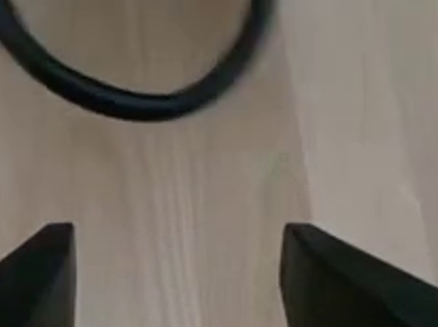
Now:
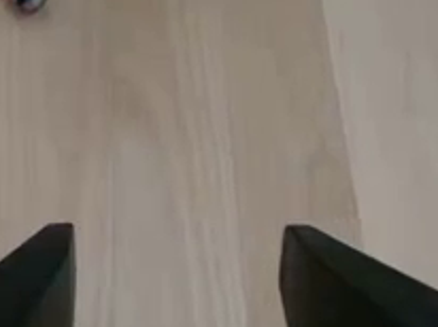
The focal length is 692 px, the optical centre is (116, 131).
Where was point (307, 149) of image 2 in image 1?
[265, 170]
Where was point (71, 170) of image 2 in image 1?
[29, 193]
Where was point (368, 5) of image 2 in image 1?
[327, 26]
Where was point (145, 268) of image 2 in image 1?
[102, 291]
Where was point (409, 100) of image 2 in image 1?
[367, 121]
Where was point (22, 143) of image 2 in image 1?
out of view
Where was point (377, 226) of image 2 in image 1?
hidden
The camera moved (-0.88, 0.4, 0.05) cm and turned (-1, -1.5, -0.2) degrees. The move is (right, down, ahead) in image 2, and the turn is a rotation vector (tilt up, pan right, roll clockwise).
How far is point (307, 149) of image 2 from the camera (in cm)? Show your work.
Match in image 1: (265, 170)
Lens distortion: small
Without the rotation = (265, 170) rotated by (1, 1.5, 0.2) degrees = (284, 159)
Shift in x = 284 − 307 = -23 px
Pixels from centre = 284 − 116 = 168 px
Depth = (focal length × move right − pixels from centre × move ahead) / shift = (692 × (-0.88) − 168 × 0.05) / (-23) = (-608.96 − 8.4) / (-23) = -617.36 / (-23) = 26.8 cm
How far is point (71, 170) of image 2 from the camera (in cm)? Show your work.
Match in image 1: (29, 193)
Lens distortion: small
Without the rotation = (29, 193) rotated by (1, 1.5, 0.2) degrees = (47, 180)
Shift in x = 47 − 71 = -24 px
Pixels from centre = 47 − 116 = -69 px
Depth = (focal length × move right − pixels from centre × move ahead) / shift = (692 × (-0.88) − (-69) × 0.05) / (-24) = (-608.96 − (-3.45)) / (-24) = -605.51 / (-24) = 25.2 cm
